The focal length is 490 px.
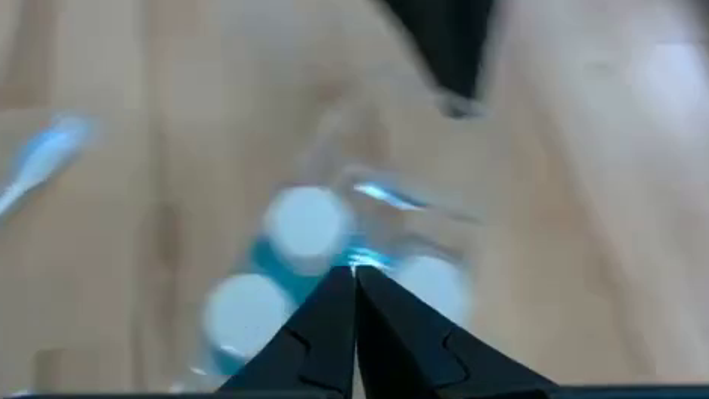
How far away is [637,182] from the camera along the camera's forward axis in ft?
0.91

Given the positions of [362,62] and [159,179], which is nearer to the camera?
[159,179]

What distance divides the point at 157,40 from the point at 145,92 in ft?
0.12

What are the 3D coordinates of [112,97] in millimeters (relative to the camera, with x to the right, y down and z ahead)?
(-134, -56, 261)

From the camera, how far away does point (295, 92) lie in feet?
0.91

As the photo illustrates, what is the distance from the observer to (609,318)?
245mm

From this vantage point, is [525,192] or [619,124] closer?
[525,192]

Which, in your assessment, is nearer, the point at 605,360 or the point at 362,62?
the point at 605,360

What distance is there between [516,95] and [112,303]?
0.795 feet

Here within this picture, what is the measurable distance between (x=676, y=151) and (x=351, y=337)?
28.5 cm

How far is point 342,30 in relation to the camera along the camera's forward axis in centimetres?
29.6

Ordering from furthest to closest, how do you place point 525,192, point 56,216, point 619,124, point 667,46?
point 667,46, point 619,124, point 525,192, point 56,216

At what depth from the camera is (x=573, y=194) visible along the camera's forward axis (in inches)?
10.59

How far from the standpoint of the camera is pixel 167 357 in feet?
0.70

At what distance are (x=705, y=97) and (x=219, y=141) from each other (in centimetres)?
28.4

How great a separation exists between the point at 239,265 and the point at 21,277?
10.3 cm

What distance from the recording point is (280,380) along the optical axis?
0.193 feet

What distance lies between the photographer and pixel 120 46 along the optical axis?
27.4 centimetres

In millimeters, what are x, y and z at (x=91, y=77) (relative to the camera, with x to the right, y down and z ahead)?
(-147, -68, 264)

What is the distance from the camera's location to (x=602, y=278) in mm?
252

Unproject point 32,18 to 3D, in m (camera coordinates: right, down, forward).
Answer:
(-0.190, -0.107, 0.274)

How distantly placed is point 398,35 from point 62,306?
0.23 metres

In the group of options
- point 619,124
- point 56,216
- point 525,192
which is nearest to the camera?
point 56,216
